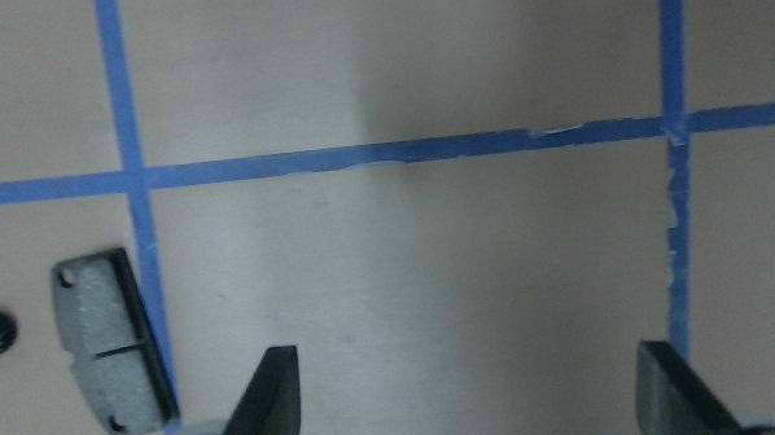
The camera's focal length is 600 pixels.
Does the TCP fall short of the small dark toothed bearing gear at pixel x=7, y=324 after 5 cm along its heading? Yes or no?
yes
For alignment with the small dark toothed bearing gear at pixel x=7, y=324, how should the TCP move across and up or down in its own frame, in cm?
20.3 to the left and 3.8 down
